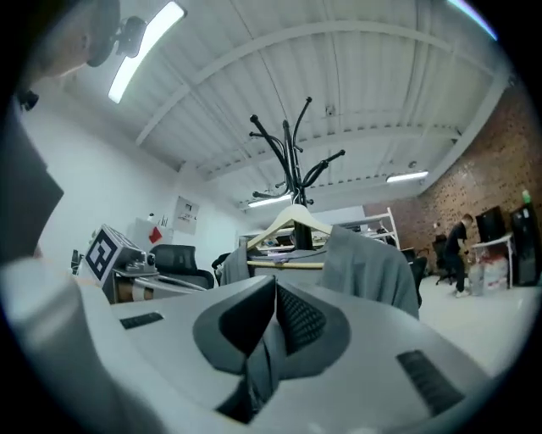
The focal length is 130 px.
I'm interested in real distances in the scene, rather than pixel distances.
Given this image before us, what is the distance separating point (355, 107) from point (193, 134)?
229.9 cm

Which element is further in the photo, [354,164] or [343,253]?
[354,164]

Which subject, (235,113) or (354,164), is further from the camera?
(354,164)

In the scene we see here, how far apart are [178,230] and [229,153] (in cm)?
151.5

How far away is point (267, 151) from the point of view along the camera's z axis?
6.557 ft

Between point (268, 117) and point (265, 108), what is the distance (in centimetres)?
12.5

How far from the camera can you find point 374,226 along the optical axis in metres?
2.655

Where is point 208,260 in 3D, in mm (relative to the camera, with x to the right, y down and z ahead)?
(-1245, 872, 2208)

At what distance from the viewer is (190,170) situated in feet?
6.743

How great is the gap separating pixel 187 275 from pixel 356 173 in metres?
3.302

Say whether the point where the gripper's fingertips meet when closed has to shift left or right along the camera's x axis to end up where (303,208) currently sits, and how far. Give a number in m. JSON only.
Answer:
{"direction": "right", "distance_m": 0.080}

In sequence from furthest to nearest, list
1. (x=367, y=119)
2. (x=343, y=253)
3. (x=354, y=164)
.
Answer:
(x=354, y=164)
(x=367, y=119)
(x=343, y=253)

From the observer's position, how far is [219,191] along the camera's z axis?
2839 mm

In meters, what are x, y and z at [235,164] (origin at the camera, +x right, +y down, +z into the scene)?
(-0.716, -0.948, 2.207)

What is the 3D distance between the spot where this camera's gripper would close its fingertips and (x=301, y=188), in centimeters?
30.8

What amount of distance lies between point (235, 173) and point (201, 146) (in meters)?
0.789

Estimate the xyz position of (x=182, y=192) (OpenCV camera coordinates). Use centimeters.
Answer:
(-154.4, -37.9, 186.9)

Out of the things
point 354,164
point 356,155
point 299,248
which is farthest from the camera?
point 354,164

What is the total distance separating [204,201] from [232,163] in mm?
926

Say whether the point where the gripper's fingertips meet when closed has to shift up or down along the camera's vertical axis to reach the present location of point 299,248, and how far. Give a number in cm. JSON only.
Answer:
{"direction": "down", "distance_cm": 3.6}

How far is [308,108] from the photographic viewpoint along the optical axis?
1291mm

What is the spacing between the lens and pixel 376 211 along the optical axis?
9.419ft

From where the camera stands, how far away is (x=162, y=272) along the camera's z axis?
1.913ft

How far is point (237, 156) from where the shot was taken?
2.067 m

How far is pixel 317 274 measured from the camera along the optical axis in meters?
0.224

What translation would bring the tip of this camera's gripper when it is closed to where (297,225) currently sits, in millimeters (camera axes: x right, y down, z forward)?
(72, -24, 231)

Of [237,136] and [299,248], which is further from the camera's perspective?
[237,136]
